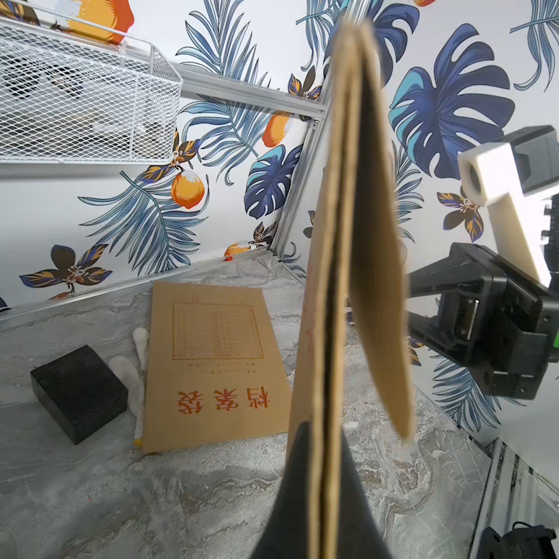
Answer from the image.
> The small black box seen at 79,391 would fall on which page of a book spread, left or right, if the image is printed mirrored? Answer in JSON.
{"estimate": "right"}
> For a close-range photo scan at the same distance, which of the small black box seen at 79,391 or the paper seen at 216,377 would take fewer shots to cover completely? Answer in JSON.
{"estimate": "the small black box"}
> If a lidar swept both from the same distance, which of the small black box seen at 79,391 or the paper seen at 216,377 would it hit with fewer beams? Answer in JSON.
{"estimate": "the small black box"}
